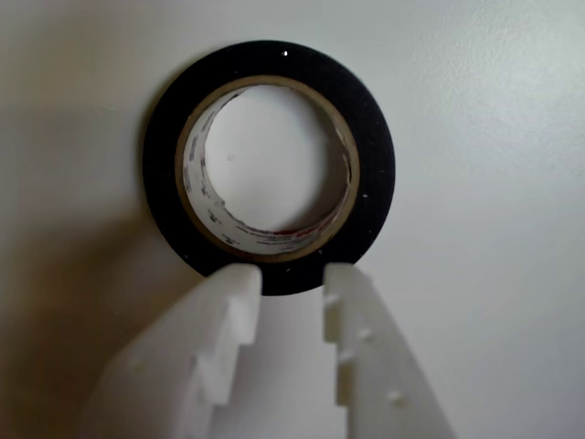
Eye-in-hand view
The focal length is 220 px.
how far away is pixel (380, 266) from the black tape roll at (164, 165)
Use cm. 13.0 cm
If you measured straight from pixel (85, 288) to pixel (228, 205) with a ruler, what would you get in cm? 10.3 cm
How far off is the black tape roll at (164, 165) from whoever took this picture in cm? 11.5 cm
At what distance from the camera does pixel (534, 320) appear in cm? 13.6 cm
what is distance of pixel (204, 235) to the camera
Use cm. 11.8 cm
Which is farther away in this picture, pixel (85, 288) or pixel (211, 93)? Pixel (85, 288)
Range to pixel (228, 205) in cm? 12.7 cm
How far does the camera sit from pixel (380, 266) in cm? 13.0 cm
